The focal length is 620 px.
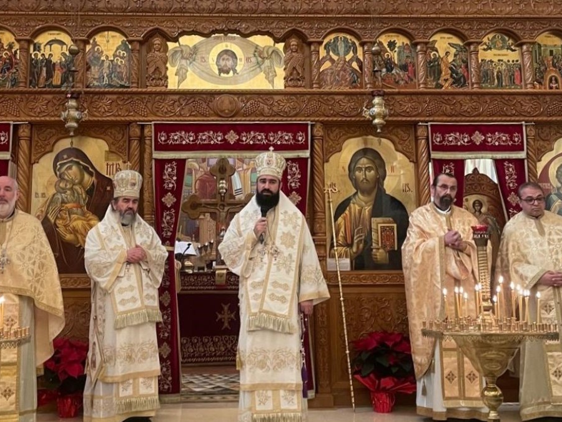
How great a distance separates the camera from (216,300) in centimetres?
967

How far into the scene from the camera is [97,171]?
730 centimetres

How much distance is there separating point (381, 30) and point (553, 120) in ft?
7.79

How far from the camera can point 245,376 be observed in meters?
5.23

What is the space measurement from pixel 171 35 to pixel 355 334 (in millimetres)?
4223

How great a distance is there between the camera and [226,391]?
24.7 feet

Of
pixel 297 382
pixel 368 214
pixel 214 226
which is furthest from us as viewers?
pixel 214 226

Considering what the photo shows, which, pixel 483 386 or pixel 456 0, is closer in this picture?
pixel 483 386

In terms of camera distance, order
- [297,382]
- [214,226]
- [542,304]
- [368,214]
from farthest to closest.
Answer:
[214,226]
[368,214]
[542,304]
[297,382]

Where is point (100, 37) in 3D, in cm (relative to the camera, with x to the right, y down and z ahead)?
(-224, -216, 762)

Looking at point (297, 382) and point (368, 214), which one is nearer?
point (297, 382)

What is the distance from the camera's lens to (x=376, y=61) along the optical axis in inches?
306

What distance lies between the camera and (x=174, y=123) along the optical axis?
7307 millimetres

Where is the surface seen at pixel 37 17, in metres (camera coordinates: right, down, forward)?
(-2.99, -2.36, 7.47)

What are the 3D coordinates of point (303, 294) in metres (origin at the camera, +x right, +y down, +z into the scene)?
(0.19, 0.72, 5.43)

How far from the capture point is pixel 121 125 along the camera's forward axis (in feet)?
24.1

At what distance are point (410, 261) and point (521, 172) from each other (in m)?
2.16

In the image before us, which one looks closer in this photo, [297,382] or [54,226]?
[297,382]

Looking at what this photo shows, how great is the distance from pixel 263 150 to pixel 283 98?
71cm

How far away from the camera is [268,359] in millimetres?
5263

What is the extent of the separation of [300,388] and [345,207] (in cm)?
280

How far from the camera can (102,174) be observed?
730 cm

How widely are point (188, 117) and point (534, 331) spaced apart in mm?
4654
